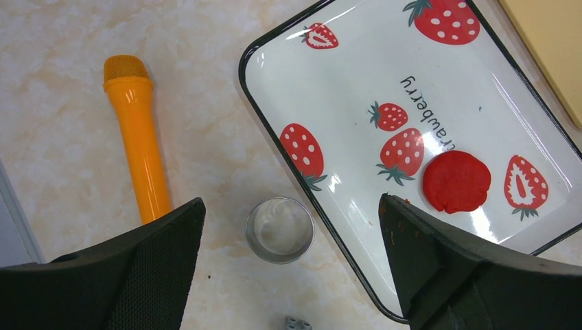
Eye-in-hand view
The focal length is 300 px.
If air were blown at the glossy white strawberry tray at [384, 84] from the photo's middle outward, which way would the glossy white strawberry tray at [384, 84] be pushed, right or left? right
If the image were mistakenly rotated 180 degrees, which side of centre would the glossy white strawberry tray at [384, 84] land on, left or right? left
With a left-right mirroring error, which side of the gripper would the glossy orange toy microphone show up on in the camera image, right or left? right
